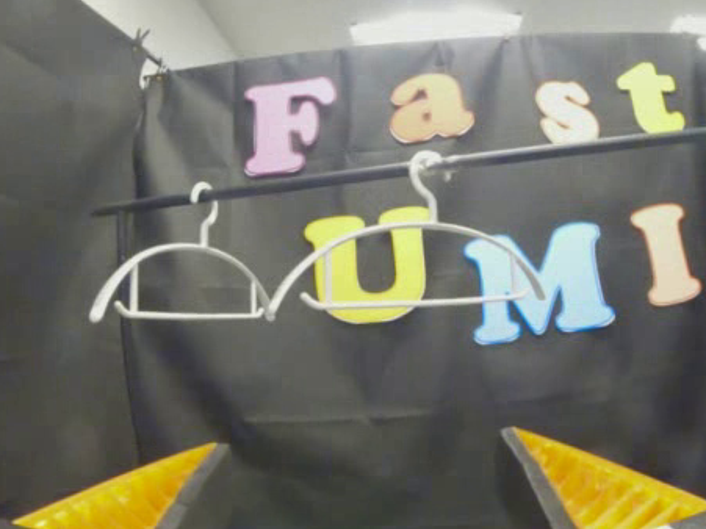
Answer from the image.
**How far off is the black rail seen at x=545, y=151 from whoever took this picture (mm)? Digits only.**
601

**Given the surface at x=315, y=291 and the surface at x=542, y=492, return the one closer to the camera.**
surface at x=542, y=492

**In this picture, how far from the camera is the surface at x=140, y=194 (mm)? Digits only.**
1365

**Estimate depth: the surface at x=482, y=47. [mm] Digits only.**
1383

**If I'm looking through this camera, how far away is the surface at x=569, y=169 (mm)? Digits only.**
1196

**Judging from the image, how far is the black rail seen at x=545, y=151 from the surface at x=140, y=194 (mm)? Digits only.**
1168

